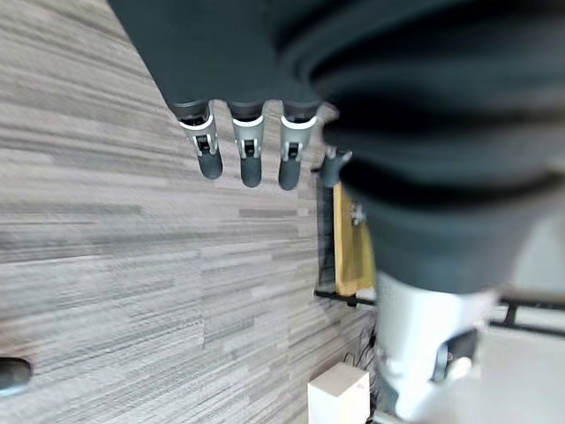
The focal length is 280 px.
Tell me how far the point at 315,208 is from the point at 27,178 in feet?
3.02

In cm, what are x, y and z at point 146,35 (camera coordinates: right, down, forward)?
(-3.4, -4.6, 6.5)

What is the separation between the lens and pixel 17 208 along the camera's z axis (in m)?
0.49

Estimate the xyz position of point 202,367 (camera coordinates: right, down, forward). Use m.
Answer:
(-0.246, 0.395, 0.781)

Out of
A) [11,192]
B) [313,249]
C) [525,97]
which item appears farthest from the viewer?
[313,249]

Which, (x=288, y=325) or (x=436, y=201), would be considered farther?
(x=288, y=325)

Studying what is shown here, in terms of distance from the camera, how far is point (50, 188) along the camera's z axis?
1.742ft

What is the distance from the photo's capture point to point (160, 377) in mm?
692

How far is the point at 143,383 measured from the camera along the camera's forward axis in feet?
2.17

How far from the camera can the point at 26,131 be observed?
501 millimetres

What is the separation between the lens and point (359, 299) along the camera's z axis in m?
1.06

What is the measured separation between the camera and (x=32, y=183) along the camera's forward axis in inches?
20.07

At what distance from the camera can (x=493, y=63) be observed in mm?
39

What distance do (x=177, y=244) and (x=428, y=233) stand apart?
2.462 ft

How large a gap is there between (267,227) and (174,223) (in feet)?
1.11

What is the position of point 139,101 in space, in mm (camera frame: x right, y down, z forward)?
(-355, -305, 650)

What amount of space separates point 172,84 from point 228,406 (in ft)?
3.19

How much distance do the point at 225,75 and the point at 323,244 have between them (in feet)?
3.91

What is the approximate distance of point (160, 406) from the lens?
27.21 inches

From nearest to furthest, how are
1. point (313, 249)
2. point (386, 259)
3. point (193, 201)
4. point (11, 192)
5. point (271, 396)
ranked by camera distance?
point (386, 259)
point (11, 192)
point (193, 201)
point (271, 396)
point (313, 249)

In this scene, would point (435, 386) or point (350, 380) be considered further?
point (350, 380)

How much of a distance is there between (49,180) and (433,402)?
69.4 cm
